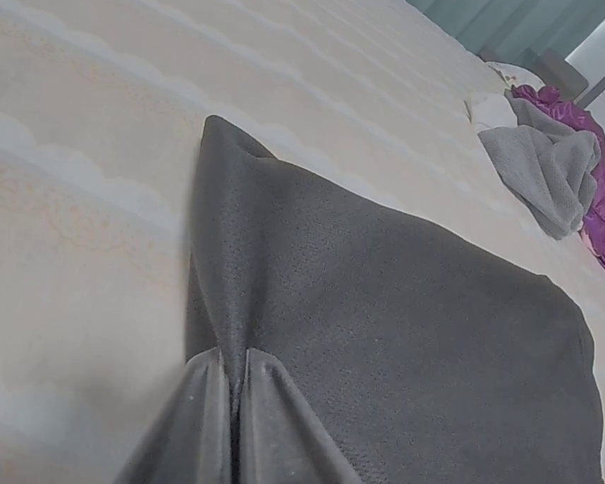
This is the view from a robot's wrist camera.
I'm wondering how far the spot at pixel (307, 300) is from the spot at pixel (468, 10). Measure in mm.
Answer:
1712 millimeters
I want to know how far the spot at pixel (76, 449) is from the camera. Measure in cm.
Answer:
7.7 centimeters
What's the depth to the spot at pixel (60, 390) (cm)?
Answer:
8.1 centimeters
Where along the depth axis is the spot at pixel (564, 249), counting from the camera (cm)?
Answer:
43.7 centimeters
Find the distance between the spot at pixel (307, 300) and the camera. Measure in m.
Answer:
0.139 meters
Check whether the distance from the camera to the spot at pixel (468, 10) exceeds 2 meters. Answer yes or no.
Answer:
no
